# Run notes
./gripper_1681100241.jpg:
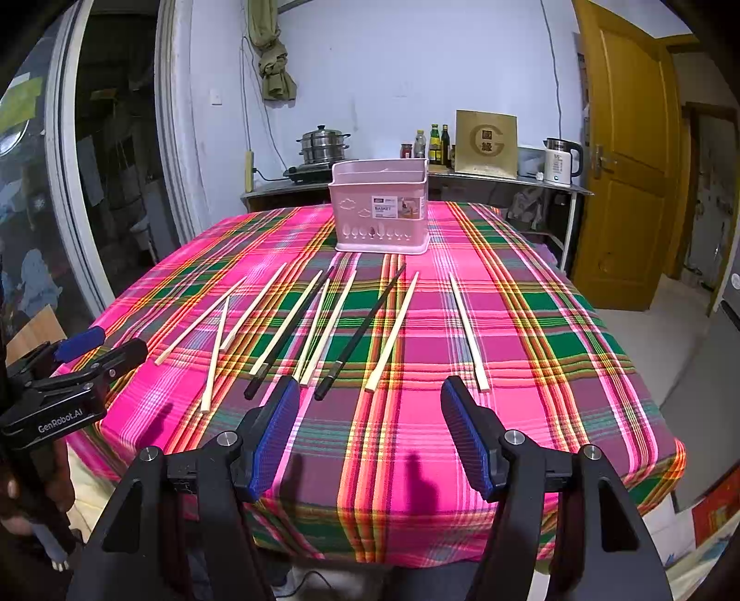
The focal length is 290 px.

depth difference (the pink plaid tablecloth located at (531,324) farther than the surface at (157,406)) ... 6.1 cm.
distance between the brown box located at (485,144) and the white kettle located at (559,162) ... 37.6 cm.
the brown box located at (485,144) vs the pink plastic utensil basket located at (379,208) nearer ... The pink plastic utensil basket.
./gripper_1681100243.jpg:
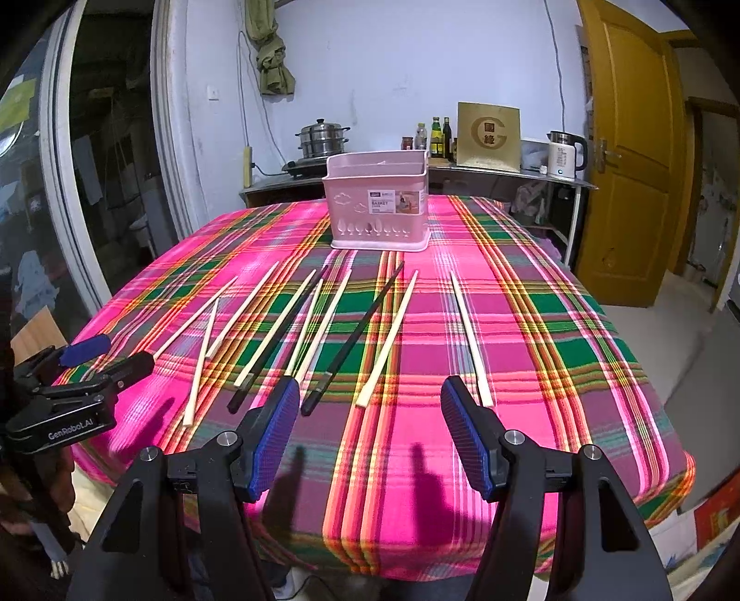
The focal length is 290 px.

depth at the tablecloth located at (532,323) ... 24.1 cm.
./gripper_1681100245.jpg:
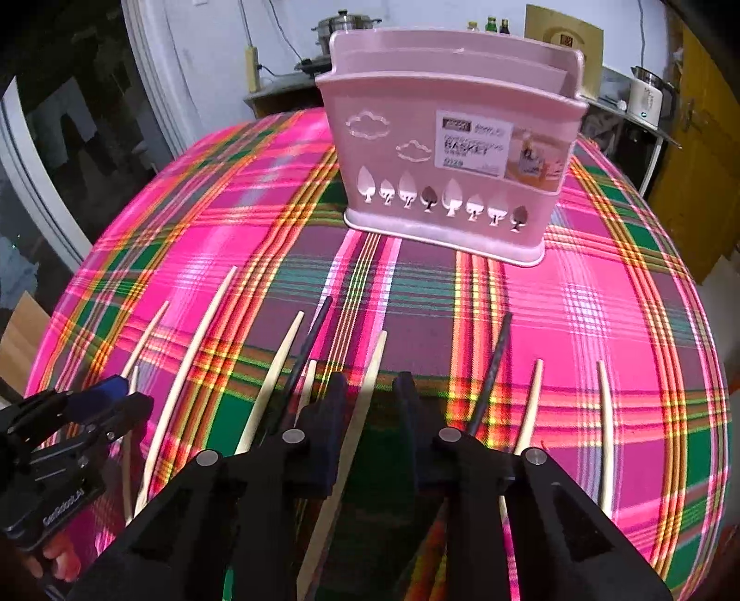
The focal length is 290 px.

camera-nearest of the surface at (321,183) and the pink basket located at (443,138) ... The pink basket located at (443,138).
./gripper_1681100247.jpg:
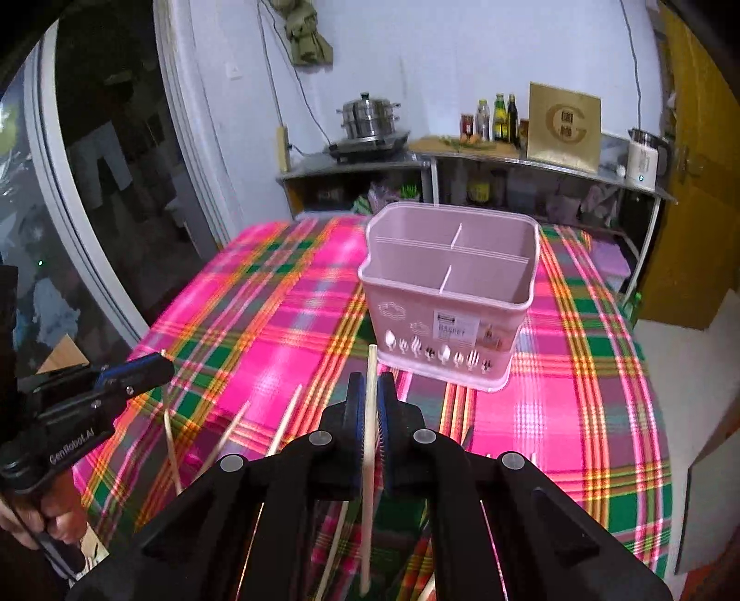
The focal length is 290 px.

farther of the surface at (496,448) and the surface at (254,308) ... The surface at (254,308).
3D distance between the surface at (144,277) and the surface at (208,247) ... 131.5 cm.
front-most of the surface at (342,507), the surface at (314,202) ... The surface at (342,507).
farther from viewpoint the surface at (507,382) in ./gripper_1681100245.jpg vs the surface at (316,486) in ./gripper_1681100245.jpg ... The surface at (507,382) in ./gripper_1681100245.jpg.
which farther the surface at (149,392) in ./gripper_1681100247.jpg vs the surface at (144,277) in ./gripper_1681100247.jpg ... The surface at (144,277) in ./gripper_1681100247.jpg.
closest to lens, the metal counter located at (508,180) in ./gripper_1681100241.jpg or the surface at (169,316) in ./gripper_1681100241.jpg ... The surface at (169,316) in ./gripper_1681100241.jpg.
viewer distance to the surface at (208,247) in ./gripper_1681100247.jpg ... 172.5 cm.
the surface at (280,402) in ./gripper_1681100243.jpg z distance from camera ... 9.2 cm.
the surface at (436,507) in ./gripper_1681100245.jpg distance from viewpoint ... 9.5 cm.
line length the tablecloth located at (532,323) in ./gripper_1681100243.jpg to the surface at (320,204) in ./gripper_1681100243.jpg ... 59.8 cm.
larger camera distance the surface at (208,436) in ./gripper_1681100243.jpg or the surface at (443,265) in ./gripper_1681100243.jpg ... The surface at (443,265) in ./gripper_1681100243.jpg.
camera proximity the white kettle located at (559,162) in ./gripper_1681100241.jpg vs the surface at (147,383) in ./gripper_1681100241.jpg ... The surface at (147,383) in ./gripper_1681100241.jpg.
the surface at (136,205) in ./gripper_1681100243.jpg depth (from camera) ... 204.7 cm.
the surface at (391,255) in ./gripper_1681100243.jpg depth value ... 38.2 cm.
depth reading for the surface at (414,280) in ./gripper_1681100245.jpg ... 16.2 cm.
